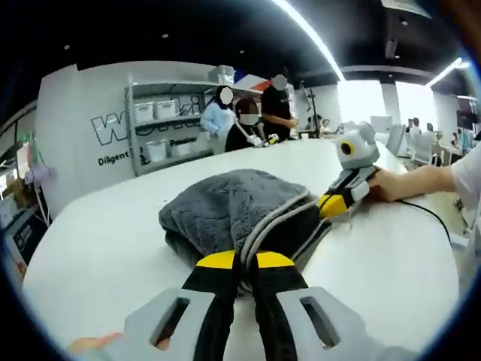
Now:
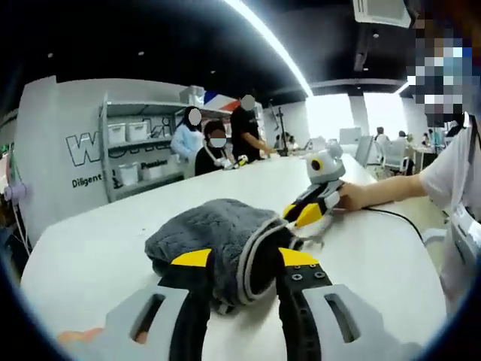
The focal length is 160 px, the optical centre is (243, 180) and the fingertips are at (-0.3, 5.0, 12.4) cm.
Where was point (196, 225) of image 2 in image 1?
[215, 193]
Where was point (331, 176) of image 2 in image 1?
[363, 161]
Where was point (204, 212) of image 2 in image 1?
[225, 180]
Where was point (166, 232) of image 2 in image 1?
[181, 200]
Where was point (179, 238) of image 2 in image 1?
[194, 207]
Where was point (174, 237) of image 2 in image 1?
[189, 206]
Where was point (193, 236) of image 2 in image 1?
[211, 206]
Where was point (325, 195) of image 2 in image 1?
[353, 185]
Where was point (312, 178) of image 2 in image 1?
[343, 163]
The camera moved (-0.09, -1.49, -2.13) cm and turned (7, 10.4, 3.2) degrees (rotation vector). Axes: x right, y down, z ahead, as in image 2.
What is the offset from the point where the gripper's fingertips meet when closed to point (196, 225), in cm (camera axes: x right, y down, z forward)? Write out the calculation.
Same point in image 1: (215, 193)
Lens distortion: too large to triangulate
Depth by eye ≈ 17.4 cm
Right of the camera ≈ -5.4 cm
Down from the camera ≈ 5.1 cm
From the fingertips = (right, down, depth) − fingertips = (-5.4, 5.1, 17.4) − (-0.3, 5.0, 12.4) = (-5.1, 0.1, 5.0) cm
If I closed now, would that point be between the fingertips? no
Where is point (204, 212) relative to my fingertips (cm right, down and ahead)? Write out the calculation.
Same point in image 1: (225, 180)
Lens distortion: small
Without the rotation = (225, 180) rotated by (-7, -10.4, -3.2) degrees = (195, 202)
Disparity in y = 202 − 212 = -10 px
Pixels from centre = 202 − 180 = 22 px
Depth = (focal length × move down − pixels from centre × move ahead) / disparity = (160 × (-1.49) − 22 × (-2.13)) / (-10) = (-238.4 − (-46.86)) / (-10) = -191.54 / (-10) = 19.2 cm
Right of the camera ≈ -4.9 cm
Down from the camera ≈ 3.9 cm
From the fingertips = (right, down, depth) − fingertips = (-4.9, 3.9, 19.2) − (-0.3, 5.0, 12.4) = (-4.6, -1.1, 6.8) cm
If I closed now, would that point be between the fingertips? no
